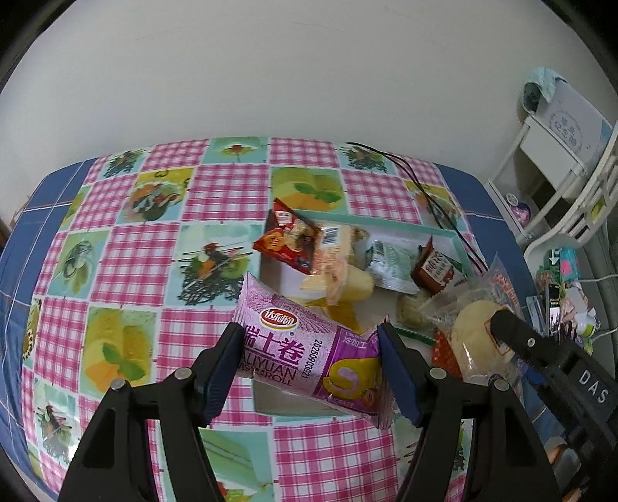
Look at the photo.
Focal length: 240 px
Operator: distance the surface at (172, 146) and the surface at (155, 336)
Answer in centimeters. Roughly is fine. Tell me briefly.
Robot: Just about 36 cm.
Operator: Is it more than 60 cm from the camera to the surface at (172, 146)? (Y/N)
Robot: N
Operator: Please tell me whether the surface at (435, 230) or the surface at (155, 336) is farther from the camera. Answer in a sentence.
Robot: The surface at (435, 230), it's more distant.
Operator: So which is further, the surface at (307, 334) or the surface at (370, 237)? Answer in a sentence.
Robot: It's the surface at (370, 237).
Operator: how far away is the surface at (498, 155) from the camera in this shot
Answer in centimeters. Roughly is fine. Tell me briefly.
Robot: Depth: 47 cm.
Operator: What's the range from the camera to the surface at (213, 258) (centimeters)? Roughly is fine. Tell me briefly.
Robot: Estimated at 28 cm.
